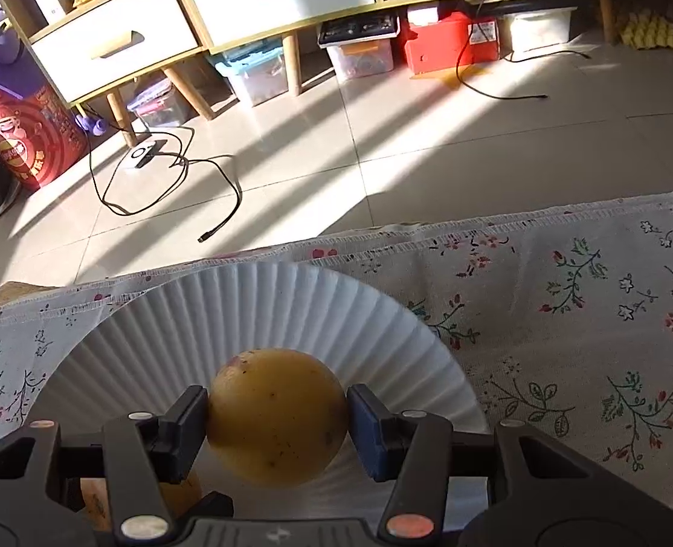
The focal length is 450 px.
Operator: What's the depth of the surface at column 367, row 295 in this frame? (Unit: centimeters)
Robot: 17.5
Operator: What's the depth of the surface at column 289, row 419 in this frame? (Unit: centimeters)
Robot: 12.1
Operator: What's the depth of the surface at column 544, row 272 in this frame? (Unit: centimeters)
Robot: 20.6
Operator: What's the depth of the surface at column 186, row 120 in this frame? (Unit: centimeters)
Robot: 101.9
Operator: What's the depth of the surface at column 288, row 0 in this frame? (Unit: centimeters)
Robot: 77.7
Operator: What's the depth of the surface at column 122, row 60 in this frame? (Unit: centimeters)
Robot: 81.1
